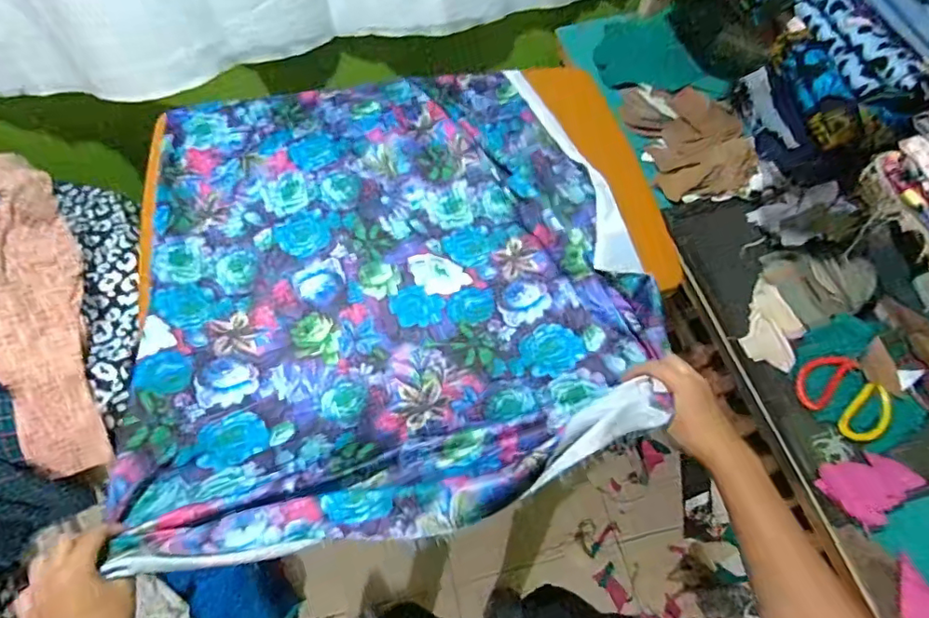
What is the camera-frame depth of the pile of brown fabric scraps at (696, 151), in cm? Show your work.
Edges: (625, 126), (744, 127)
True size parallel to the image plane: about 21.8 cm
Size in pixels = sqrt((744 - 625)^2 + (127 - 126)^2) = 119 px
Focal length: about 530 px
Depth = focal length * true size / size in pixels = 530 * 21.8 / 119 = 97.1 cm
